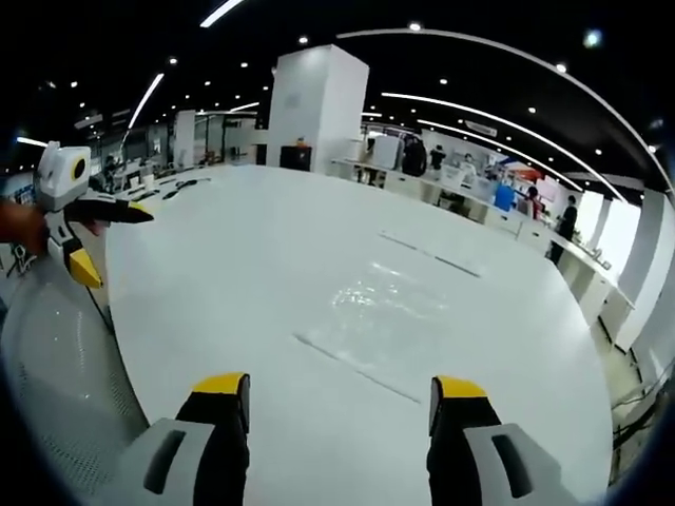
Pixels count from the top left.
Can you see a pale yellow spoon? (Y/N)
N
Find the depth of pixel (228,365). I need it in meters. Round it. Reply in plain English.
About 0.20 m.
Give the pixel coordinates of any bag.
(385,319)
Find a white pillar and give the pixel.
(315,111)
